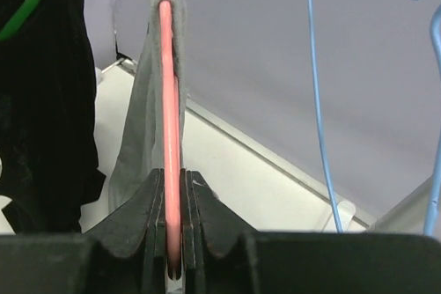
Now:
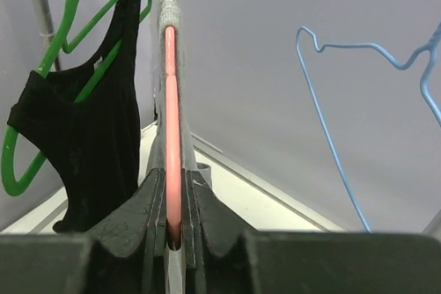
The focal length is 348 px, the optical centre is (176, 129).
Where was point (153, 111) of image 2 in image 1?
[114, 50]
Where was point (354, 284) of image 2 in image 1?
on the gripper
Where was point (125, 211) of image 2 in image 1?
on the gripper
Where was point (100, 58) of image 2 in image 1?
out of view
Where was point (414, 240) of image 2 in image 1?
on the gripper
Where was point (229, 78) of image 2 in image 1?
[199, 15]
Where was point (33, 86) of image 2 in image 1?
out of view
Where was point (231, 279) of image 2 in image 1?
on the gripper
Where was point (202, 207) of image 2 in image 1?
on the gripper
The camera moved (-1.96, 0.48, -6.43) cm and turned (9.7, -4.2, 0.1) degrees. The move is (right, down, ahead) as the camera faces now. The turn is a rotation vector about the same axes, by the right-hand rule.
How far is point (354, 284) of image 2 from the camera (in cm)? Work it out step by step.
Same point in image 1: it moves with the camera, so can't triangulate
Estimated depth ≈ 3.1 cm
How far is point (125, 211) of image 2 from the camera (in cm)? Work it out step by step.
Same point in image 1: it moves with the camera, so can't triangulate
Estimated depth ≈ 9.6 cm
